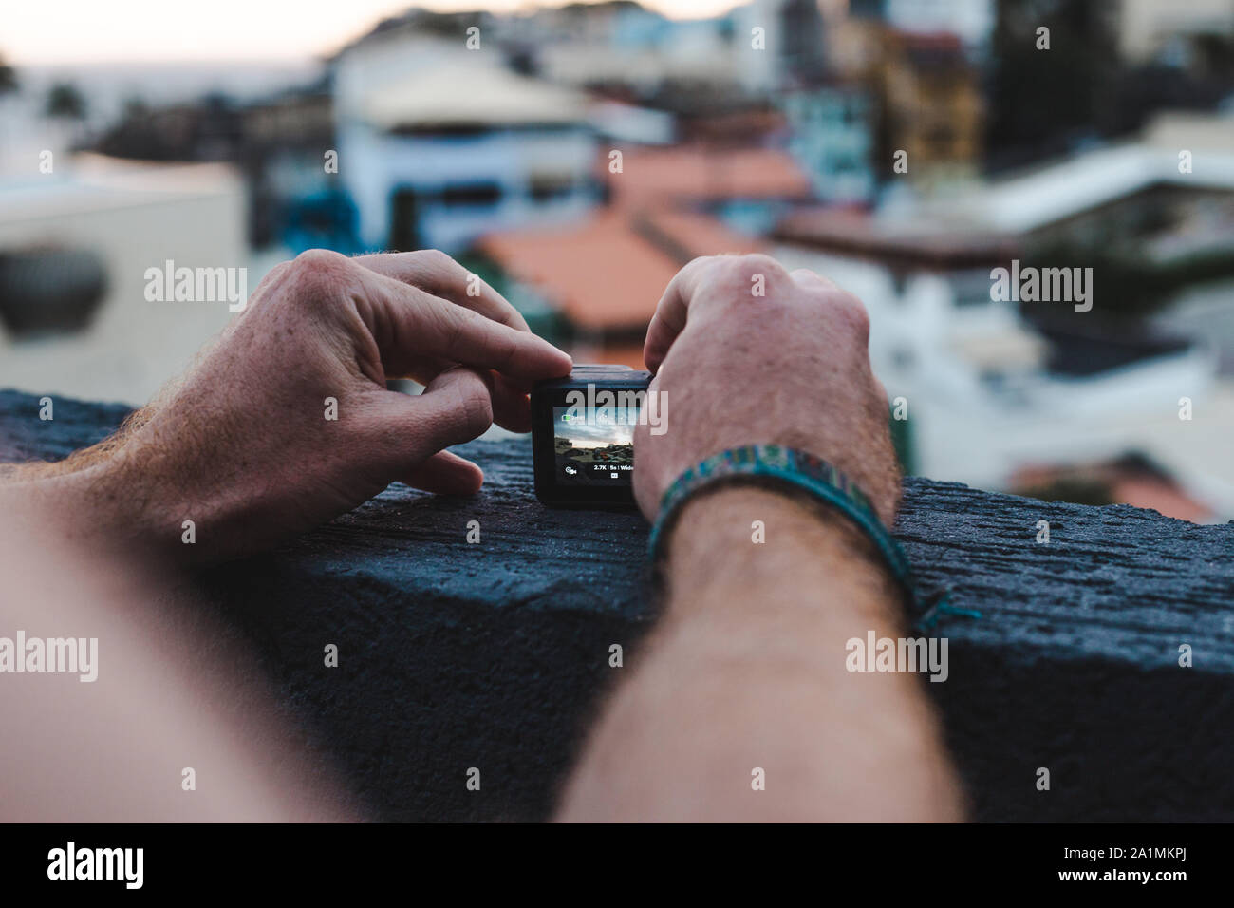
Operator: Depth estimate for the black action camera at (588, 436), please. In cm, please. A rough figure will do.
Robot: 51 cm
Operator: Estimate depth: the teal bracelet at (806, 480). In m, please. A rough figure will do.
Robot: 0.42 m
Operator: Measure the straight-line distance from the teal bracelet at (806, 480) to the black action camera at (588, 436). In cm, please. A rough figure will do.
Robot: 11 cm
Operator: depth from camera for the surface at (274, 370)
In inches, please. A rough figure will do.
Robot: 19 in
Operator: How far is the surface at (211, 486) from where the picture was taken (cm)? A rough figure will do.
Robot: 48 cm
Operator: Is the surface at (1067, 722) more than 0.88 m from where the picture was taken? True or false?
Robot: False
